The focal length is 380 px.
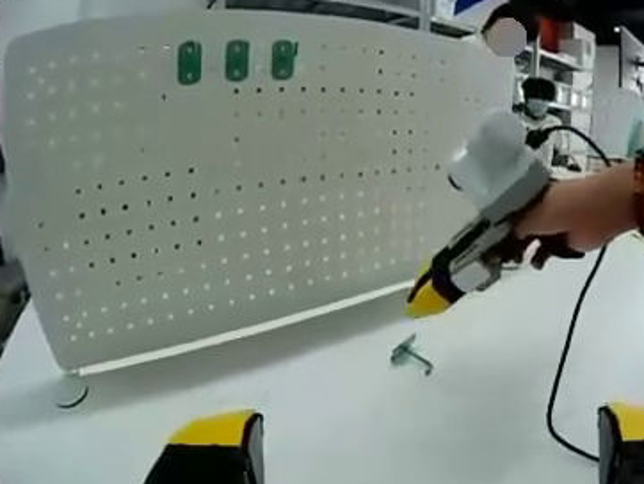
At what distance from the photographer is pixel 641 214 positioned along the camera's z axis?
201 mm

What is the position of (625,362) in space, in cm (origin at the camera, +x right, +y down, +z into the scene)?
(32.9, 14.2, 30.5)

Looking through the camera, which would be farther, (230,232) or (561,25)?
(561,25)

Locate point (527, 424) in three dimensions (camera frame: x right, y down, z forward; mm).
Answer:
(170, 164, 266)

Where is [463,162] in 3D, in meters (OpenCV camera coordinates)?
(0.107, -0.062, 0.270)

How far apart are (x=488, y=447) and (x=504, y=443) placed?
0.048 feet

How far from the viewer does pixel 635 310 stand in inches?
15.50

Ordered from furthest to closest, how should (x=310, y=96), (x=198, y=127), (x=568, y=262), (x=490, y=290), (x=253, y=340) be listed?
(x=568, y=262) > (x=490, y=290) > (x=253, y=340) > (x=310, y=96) > (x=198, y=127)

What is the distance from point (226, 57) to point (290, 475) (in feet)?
1.270

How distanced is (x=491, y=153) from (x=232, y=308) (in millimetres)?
332

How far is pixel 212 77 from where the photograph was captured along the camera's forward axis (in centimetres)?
35.5

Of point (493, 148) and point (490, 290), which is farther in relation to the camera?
point (490, 290)

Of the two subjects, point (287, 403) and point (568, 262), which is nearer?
point (287, 403)

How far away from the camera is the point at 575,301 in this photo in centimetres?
44.8

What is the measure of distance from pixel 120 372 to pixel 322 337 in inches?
10.12

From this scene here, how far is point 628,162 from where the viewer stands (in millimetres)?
209

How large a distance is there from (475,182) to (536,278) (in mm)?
369

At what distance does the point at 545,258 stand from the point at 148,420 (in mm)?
416

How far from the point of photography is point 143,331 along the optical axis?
0.395 metres

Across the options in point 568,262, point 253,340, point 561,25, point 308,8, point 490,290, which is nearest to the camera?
point 253,340

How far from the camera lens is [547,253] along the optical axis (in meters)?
0.299

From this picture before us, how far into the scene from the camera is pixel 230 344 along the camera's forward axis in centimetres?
44.0

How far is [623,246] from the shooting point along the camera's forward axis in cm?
62.8
